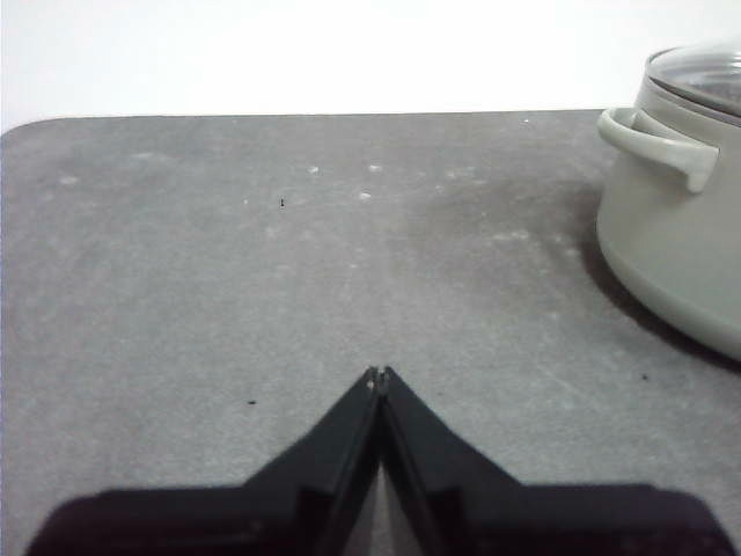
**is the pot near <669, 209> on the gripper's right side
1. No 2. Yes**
2

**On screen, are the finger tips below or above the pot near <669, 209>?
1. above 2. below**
2

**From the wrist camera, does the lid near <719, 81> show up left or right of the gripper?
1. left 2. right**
2

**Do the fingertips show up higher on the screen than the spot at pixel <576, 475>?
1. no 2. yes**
2

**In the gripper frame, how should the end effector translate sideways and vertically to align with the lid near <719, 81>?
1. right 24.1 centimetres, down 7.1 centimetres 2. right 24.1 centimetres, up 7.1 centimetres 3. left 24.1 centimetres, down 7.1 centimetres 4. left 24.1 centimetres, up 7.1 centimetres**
2

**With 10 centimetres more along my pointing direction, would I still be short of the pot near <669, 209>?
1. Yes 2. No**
1

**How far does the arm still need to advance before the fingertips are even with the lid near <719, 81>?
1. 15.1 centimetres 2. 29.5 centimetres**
2

